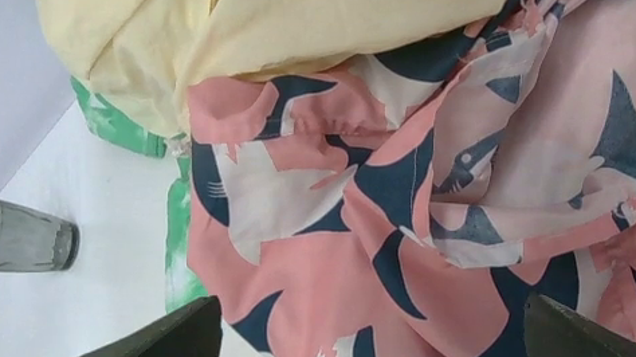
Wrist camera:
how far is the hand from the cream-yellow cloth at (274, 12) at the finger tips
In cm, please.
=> 17.9
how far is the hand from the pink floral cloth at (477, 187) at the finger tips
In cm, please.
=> 11.8
